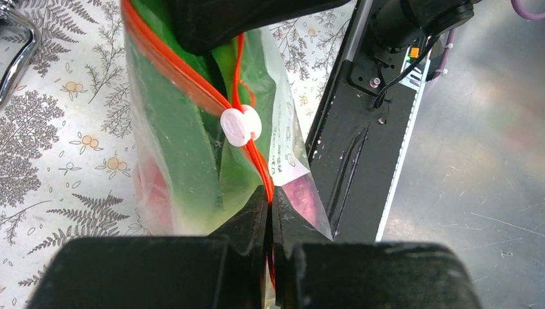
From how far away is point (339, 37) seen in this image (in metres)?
0.382

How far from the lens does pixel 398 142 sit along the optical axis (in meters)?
0.386

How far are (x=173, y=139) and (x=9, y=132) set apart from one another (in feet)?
0.875

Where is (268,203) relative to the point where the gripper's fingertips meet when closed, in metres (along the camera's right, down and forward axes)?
(0.000, 0.001, -0.031)

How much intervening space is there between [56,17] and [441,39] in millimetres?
513

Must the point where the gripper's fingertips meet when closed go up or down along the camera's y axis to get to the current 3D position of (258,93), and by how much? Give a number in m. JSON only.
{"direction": "up", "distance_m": 0.051}

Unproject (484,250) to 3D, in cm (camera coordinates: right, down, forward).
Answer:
(31.5, 13.9, 40.8)

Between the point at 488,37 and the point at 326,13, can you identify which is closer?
the point at 326,13

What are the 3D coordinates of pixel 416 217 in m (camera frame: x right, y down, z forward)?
(0.199, 0.084, 0.384)

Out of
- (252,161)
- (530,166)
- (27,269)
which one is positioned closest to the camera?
(252,161)

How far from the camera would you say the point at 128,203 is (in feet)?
0.982

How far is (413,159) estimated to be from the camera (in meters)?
0.391

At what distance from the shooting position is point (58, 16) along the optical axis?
299 mm

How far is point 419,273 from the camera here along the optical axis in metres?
0.031

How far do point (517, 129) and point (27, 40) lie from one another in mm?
679

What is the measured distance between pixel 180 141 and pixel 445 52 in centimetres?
44.3

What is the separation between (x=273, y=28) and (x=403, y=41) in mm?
172

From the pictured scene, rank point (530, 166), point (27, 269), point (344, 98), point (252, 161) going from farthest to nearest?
point (530, 166) > point (344, 98) > point (27, 269) > point (252, 161)

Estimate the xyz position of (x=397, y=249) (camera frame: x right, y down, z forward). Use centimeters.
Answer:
(1.5, 1.1, 3.3)

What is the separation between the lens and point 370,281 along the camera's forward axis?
3.1 cm

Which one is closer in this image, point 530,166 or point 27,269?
point 27,269

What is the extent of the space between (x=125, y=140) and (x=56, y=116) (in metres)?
0.071

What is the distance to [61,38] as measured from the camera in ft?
0.977

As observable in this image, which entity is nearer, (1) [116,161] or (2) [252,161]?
(2) [252,161]

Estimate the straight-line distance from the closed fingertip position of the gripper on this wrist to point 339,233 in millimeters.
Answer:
234

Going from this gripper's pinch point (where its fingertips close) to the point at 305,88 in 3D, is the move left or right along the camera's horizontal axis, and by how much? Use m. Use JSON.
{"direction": "right", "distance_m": 0.044}

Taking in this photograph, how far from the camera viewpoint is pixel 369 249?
0.033 metres
